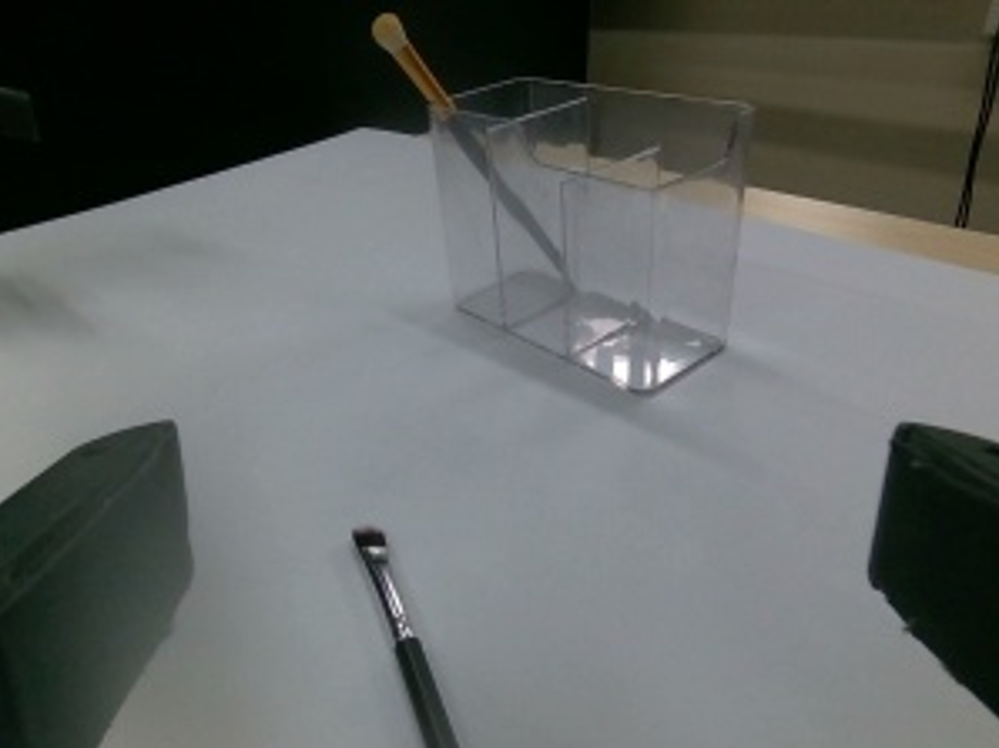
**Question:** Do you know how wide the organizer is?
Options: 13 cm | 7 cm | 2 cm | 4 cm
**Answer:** 13 cm

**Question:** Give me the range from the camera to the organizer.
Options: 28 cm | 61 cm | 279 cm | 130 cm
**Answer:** 28 cm

